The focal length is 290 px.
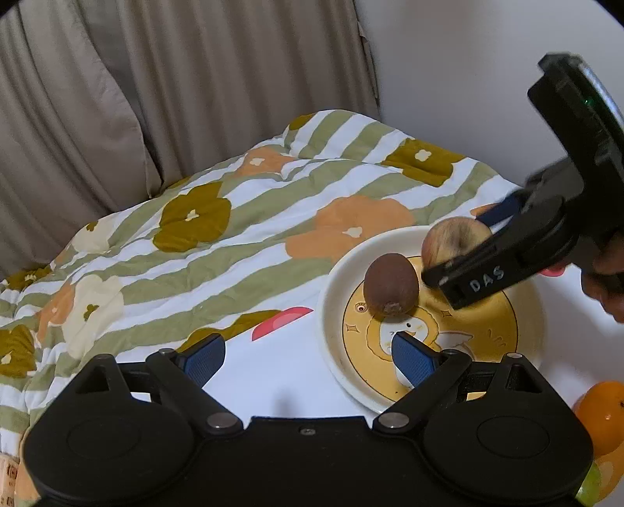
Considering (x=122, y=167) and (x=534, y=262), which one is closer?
(x=534, y=262)

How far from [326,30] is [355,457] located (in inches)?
54.79

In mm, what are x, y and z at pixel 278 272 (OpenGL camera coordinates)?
(-58, -3, -574)

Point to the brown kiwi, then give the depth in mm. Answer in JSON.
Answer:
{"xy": [392, 284], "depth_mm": 234}

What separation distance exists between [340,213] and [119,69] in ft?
3.10

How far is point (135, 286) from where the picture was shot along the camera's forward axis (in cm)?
63.1

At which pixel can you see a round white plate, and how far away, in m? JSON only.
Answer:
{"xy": [331, 296], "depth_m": 0.253}

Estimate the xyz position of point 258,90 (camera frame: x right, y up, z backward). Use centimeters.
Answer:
(-20.1, 74.2, -101.6)

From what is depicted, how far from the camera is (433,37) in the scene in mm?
704

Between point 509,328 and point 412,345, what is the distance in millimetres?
158

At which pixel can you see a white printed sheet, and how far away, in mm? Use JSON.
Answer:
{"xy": [280, 374], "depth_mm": 241}

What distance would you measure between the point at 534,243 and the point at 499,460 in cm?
10.9

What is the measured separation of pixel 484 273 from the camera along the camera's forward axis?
0.431ft

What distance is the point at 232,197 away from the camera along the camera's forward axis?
742 millimetres

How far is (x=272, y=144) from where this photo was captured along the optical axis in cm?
107.1

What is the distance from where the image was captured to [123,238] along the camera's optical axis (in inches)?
33.28

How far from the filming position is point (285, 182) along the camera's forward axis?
2.457 ft

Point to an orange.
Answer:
(602, 417)

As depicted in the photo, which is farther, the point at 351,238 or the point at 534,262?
the point at 351,238

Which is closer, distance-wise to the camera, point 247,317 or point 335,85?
point 247,317

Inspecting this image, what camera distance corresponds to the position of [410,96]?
100.3 cm
